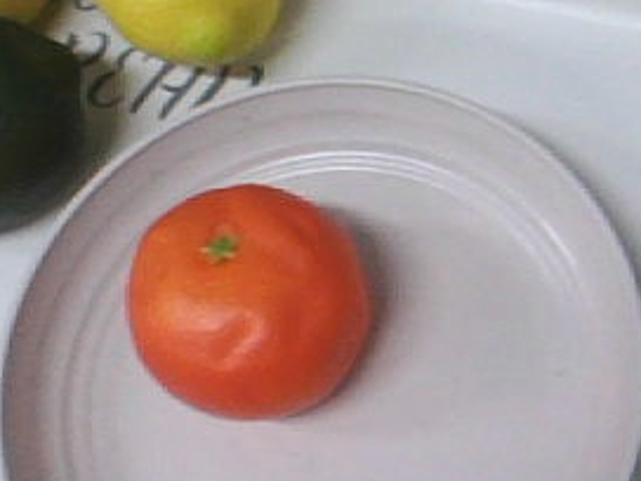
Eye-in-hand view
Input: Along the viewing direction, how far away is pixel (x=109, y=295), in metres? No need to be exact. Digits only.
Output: 0.39
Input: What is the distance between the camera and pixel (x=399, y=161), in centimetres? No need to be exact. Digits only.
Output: 39
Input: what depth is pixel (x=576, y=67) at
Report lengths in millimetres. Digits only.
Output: 395
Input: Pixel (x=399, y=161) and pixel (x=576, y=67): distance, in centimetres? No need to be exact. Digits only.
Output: 7
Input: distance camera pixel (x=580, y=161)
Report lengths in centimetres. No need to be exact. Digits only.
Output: 38
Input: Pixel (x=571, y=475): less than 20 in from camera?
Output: yes
